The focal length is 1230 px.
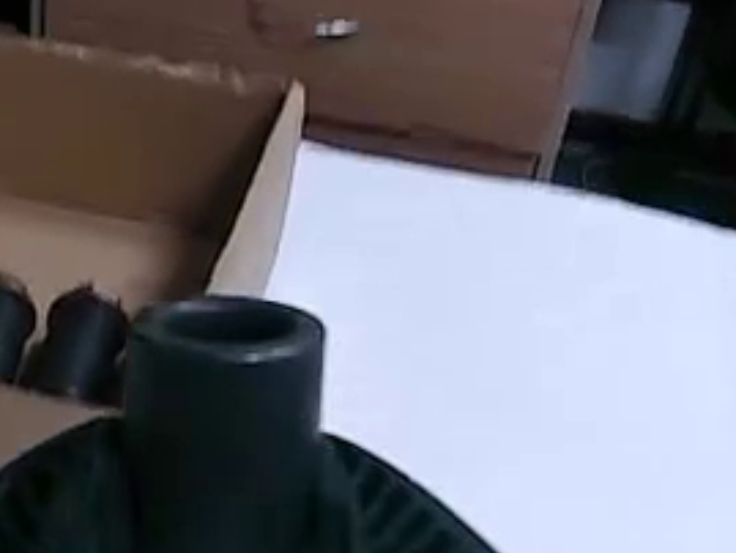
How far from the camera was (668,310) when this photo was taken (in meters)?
0.40

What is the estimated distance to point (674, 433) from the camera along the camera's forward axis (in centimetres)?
34.6

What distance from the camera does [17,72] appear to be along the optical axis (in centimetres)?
36.2

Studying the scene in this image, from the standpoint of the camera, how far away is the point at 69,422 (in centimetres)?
23.2

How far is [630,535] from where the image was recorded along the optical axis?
1.012 ft

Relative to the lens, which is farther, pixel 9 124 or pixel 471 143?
pixel 471 143

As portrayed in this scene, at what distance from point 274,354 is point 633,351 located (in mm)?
272

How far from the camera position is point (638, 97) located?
80.58 inches

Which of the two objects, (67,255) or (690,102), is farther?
(690,102)

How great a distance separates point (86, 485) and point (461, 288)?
10.85 inches

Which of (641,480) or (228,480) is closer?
(228,480)

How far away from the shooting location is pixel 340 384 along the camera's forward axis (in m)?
0.34

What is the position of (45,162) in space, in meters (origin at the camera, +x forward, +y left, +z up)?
(0.376, 0.100, 0.035)

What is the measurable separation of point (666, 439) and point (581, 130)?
1.79 m

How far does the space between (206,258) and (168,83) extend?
0.05m

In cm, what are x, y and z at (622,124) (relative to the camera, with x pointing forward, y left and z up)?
(207.1, -41.5, 24.9)

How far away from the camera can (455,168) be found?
1.24 meters
